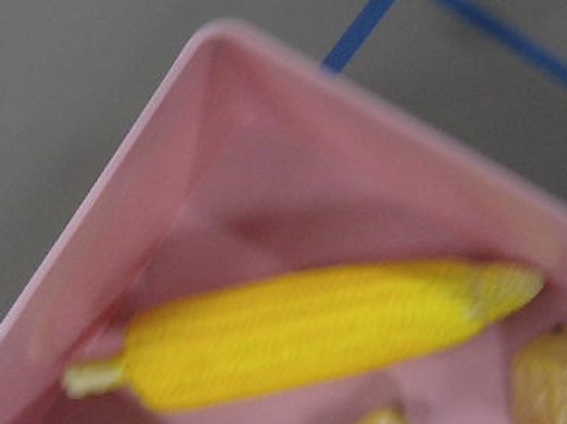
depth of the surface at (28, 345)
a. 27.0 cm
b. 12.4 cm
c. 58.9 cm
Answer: a
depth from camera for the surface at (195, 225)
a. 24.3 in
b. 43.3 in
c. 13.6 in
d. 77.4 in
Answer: c
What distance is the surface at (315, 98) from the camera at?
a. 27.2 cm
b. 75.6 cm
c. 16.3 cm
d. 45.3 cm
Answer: a
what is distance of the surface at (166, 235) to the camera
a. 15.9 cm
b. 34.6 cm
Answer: b
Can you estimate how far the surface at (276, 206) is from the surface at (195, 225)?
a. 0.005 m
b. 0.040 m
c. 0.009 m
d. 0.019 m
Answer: b
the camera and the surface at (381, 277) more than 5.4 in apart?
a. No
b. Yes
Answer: b
